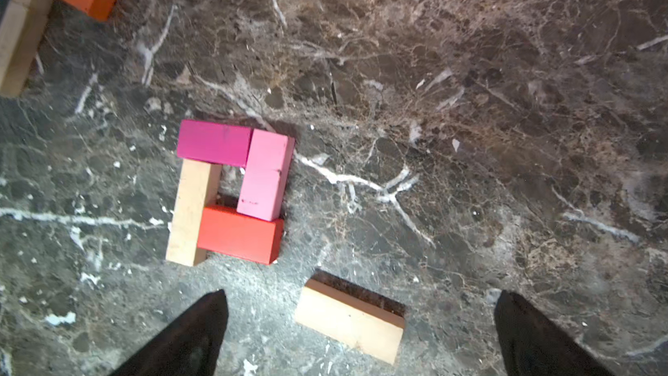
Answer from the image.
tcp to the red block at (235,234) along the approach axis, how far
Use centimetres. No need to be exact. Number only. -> 9
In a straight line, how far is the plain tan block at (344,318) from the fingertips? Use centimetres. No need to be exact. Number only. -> 12
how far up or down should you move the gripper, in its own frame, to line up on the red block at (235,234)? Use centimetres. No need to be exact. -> down 6
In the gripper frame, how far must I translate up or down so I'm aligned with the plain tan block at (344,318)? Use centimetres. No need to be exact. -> down 10
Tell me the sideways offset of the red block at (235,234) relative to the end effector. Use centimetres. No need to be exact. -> left 9
